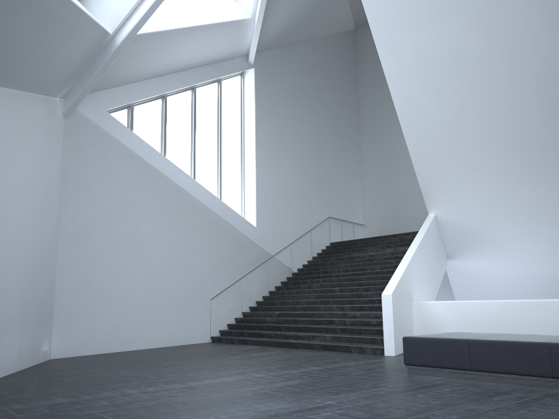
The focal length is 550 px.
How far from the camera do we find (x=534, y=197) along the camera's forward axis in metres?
13.7

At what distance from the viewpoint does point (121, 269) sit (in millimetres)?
14125

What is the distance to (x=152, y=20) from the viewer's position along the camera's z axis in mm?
13653

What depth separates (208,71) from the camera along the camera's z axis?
702 inches

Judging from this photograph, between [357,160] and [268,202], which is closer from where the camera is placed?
[268,202]

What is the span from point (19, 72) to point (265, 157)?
1115 cm

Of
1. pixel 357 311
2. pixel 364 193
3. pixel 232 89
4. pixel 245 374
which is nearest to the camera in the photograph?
pixel 245 374

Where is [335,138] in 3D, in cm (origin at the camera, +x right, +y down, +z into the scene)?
(255, -321, 2476)

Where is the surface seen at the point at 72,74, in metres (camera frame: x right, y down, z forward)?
(-4.54, -2.97, 12.13)

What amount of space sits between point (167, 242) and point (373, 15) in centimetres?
815

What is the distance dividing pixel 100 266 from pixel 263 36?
10.1 m

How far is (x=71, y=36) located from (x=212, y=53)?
7491 millimetres

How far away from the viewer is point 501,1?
10.3 m

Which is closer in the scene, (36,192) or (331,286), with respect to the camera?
(36,192)

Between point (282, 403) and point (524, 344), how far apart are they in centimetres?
331

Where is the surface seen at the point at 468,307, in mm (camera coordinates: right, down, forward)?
(4134, 2154, 12026)

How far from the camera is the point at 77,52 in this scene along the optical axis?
11.2 meters

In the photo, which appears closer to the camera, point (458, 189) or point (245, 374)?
point (245, 374)

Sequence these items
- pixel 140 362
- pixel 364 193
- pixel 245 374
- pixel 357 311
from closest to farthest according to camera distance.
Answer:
pixel 245 374 < pixel 140 362 < pixel 357 311 < pixel 364 193

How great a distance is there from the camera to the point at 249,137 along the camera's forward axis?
19723 mm

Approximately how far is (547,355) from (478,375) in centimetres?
107

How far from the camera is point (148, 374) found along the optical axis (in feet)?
30.2

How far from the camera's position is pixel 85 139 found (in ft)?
44.7
